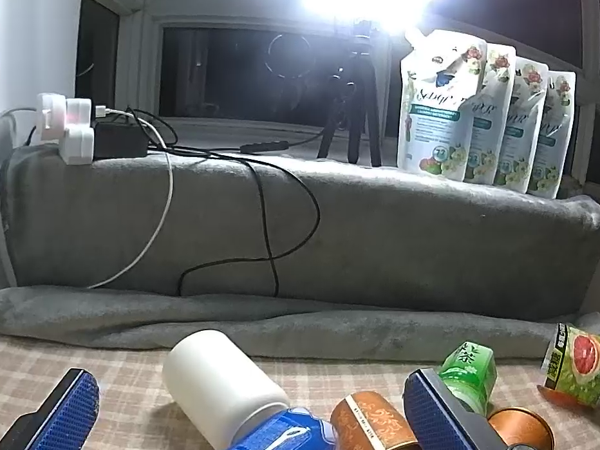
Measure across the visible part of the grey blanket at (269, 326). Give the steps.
Real size: about 6.4 cm
Edges: (268, 356), (271, 298)
Size in the image = sqrt((271 - 268)^2 + (356 - 298)^2) = 58 px
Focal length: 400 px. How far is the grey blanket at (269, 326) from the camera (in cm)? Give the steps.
Distance = focal length * real size / size in the image = 400 * 6.4 / 58 = 44.1 cm
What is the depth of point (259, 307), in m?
0.433
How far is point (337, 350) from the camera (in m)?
0.421
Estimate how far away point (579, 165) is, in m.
1.098
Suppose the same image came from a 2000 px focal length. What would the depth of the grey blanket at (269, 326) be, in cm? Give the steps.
Distance = focal length * real size / size in the image = 2000 * 6.4 / 58 = 220.7 cm
